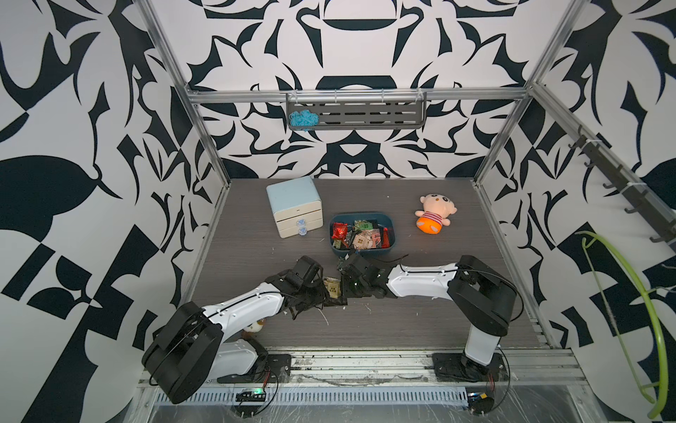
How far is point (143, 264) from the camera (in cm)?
76.4
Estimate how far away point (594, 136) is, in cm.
70.2
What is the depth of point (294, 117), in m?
0.93
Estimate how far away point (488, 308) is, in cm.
47.2
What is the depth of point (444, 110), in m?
1.01
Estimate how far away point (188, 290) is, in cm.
95.2
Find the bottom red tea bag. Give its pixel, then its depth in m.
(385, 244), 0.985 m
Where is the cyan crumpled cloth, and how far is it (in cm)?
(303, 120), 92.1 cm
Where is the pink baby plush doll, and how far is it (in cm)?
(437, 208), 102.5 cm
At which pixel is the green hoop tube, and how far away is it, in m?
(584, 241), 0.723 m
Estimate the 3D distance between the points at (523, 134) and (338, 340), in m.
0.97
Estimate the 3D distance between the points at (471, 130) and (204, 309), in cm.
109.9
